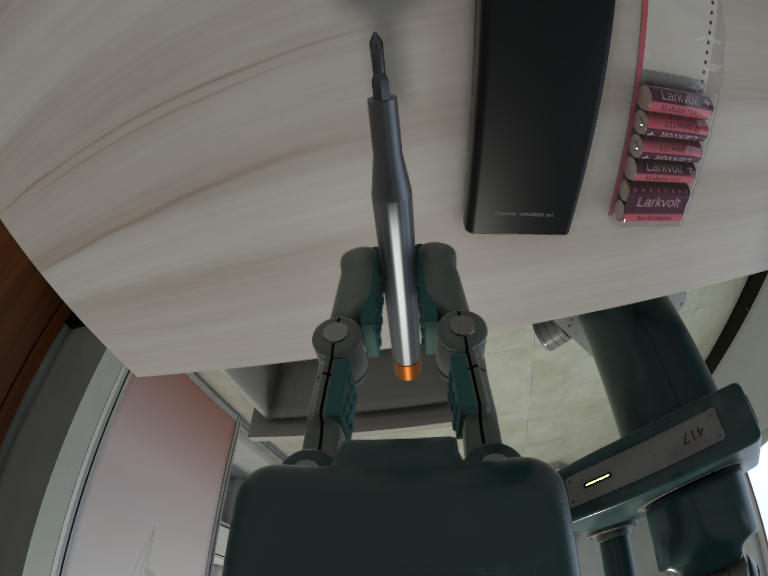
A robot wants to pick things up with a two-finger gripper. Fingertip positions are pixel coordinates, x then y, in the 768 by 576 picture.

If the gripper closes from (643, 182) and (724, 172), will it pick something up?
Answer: No

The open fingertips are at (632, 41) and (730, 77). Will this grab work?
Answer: No

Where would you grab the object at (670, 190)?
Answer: [[604, 155], [705, 159]]

